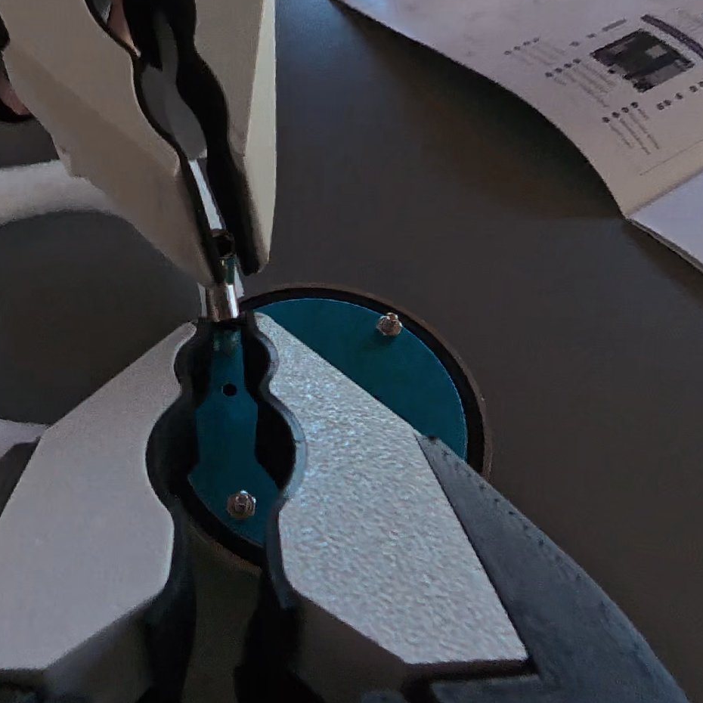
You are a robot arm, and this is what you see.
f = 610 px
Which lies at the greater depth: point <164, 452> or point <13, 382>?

point <13, 382>

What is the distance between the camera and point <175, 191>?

0.126 metres

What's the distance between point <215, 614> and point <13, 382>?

0.102 metres

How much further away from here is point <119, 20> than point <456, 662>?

0.110 metres

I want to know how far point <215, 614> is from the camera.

0.160 metres

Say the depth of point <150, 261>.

0.223 metres

